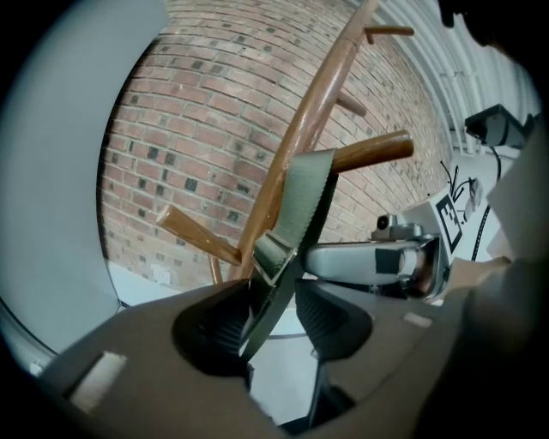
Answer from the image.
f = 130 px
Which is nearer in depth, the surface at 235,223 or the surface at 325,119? the surface at 325,119
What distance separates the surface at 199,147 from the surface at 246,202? 24.7 cm
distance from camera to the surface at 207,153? 37.0 cm
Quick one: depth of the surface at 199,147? 35.7 cm
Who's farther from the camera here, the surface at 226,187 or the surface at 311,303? the surface at 226,187
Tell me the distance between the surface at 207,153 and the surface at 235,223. 26.3 cm
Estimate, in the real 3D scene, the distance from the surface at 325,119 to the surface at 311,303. 16.0 cm
